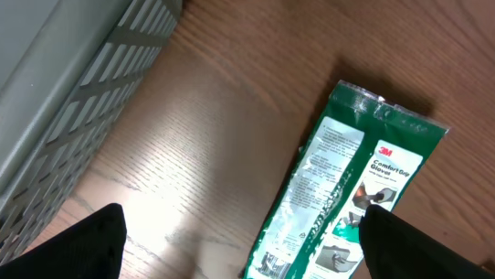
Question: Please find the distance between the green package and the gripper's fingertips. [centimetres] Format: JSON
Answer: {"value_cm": 29.1}

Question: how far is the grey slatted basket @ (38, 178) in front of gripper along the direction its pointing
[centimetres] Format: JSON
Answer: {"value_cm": 8.6}

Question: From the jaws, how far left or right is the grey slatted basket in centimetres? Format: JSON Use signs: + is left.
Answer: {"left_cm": 13.4}

